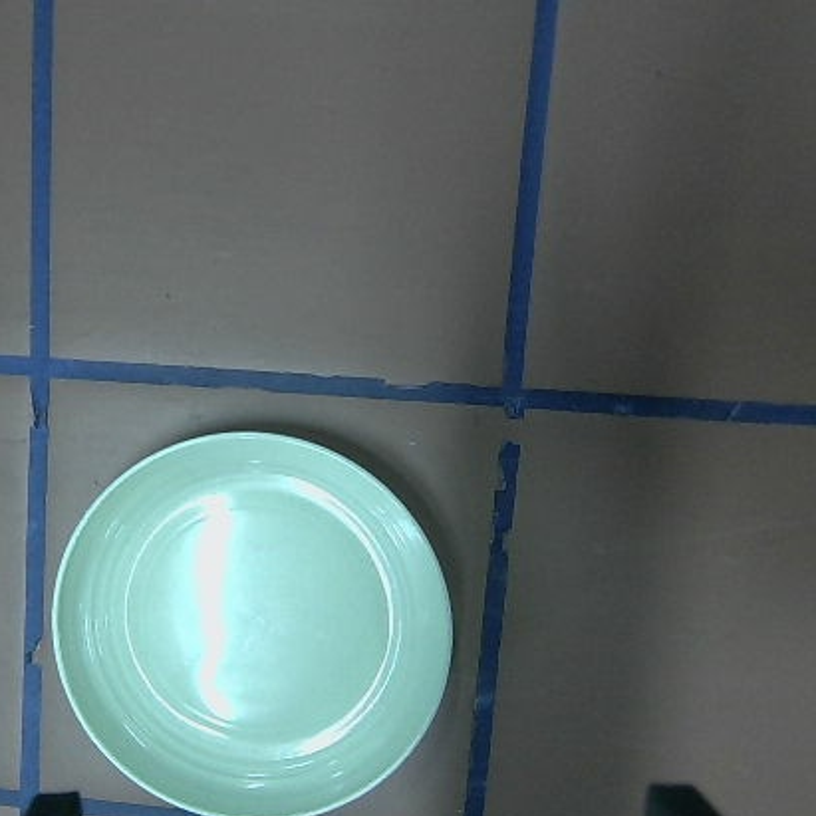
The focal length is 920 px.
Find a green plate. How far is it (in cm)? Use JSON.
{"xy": [251, 628], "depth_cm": 48.2}
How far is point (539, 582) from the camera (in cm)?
46.8
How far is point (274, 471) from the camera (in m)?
0.466
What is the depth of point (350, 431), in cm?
46.6
